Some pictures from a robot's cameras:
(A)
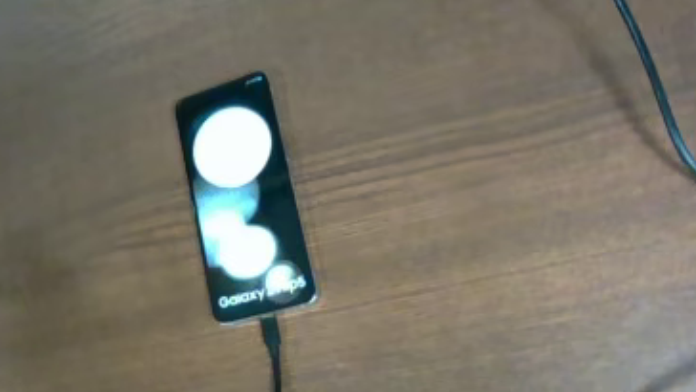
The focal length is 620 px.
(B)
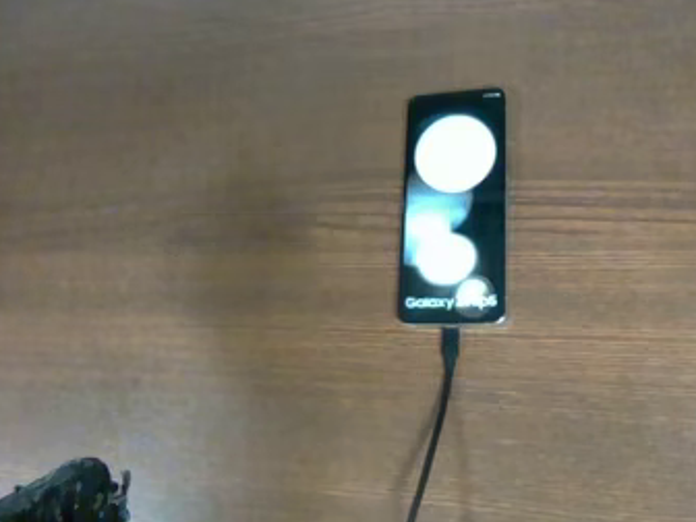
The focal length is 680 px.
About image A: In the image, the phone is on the left.
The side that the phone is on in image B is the right.
